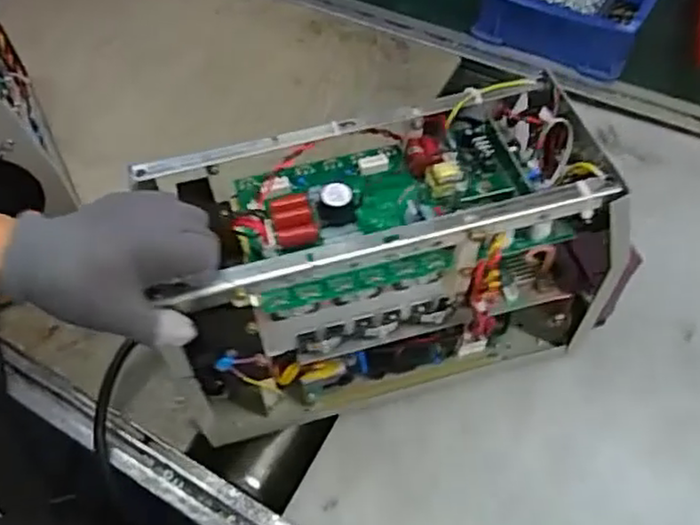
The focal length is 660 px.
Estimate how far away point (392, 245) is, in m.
0.491
